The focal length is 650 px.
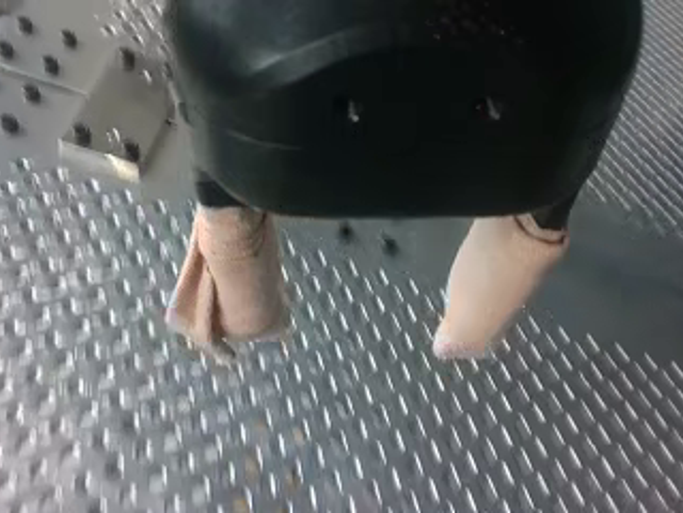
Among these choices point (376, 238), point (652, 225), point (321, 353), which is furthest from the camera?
point (652, 225)

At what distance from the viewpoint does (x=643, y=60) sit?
25.77 inches

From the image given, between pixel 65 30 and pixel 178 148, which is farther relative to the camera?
pixel 65 30

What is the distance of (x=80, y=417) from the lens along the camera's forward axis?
0.301 meters

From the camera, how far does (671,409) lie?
0.398 meters

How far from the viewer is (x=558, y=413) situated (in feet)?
1.227

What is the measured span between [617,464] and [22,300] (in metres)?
0.332

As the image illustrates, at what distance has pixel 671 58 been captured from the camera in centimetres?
67.2

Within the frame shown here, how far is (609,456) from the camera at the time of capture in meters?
0.365

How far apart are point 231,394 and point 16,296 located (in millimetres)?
121

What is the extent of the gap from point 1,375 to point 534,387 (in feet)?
0.936

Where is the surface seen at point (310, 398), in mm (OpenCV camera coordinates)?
(-16, 75, 338)

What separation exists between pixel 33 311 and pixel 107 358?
0.150 feet

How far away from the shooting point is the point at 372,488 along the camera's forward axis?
317 millimetres

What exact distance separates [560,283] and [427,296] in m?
0.101

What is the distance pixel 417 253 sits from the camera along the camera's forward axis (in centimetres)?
42.0

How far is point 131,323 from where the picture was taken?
0.337 metres

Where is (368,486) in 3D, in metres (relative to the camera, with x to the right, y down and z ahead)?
(0.013, 0.113, 0.317)

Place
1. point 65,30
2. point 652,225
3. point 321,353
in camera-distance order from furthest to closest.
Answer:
1. point 652,225
2. point 65,30
3. point 321,353

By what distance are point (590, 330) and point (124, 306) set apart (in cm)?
28.6

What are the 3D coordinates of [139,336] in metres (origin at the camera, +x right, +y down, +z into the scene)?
(-0.105, 0.042, 0.334)

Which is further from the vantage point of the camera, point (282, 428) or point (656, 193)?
point (656, 193)

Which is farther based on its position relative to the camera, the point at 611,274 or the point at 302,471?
the point at 611,274
